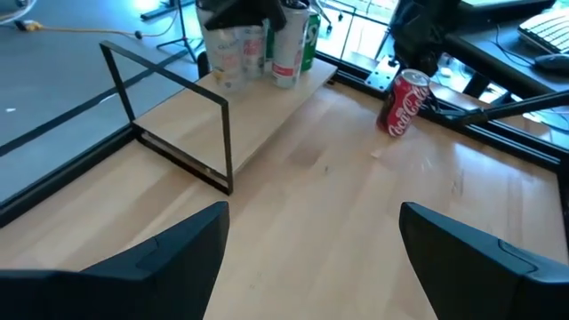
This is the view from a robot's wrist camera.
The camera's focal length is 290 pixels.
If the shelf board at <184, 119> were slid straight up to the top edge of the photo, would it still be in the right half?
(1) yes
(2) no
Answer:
2
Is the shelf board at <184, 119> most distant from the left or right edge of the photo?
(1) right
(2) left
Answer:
1
